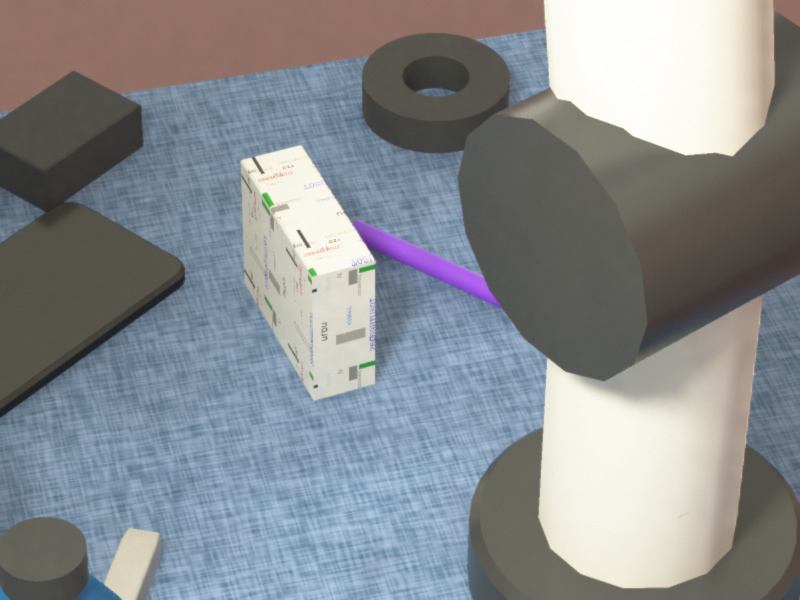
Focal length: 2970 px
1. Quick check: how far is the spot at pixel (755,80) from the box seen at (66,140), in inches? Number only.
17.5
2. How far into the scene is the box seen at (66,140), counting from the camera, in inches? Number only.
53.1
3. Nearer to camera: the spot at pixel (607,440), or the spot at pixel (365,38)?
spot at pixel (607,440)
